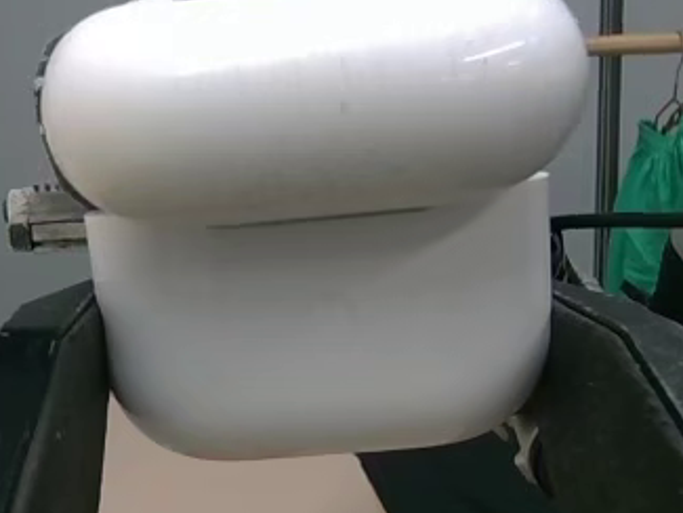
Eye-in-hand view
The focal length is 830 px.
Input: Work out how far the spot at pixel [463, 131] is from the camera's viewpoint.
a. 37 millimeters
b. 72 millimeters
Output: b. 72 millimeters
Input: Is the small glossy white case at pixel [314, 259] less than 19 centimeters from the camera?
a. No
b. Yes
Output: b. Yes
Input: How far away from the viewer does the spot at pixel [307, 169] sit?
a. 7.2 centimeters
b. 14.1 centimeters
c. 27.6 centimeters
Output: a. 7.2 centimeters
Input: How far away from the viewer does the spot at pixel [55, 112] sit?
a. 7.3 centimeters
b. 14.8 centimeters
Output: a. 7.3 centimeters
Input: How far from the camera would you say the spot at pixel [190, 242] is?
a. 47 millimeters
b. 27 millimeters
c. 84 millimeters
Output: c. 84 millimeters
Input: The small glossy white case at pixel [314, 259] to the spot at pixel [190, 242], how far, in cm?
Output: 1.3 centimeters
